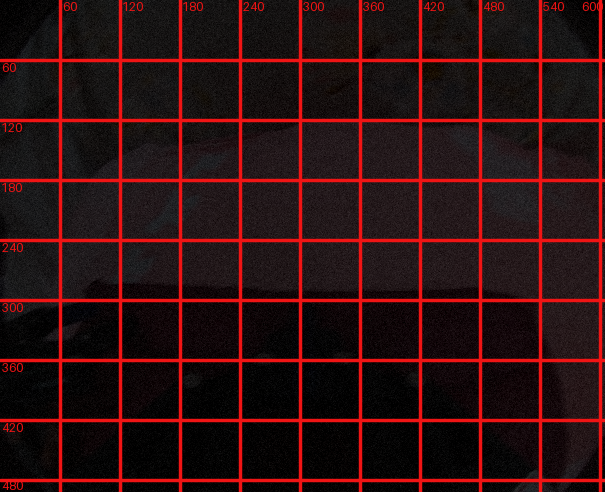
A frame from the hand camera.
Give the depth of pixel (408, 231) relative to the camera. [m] 0.246
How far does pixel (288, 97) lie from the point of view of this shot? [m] 0.401
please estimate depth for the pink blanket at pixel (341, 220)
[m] 0.282
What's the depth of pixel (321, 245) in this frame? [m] 0.263
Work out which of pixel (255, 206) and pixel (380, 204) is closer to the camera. pixel (380, 204)
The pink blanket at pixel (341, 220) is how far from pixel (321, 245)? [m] 0.045
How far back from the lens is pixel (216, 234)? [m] 0.317
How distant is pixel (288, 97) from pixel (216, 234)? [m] 0.317
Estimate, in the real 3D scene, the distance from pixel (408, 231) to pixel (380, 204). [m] 0.056
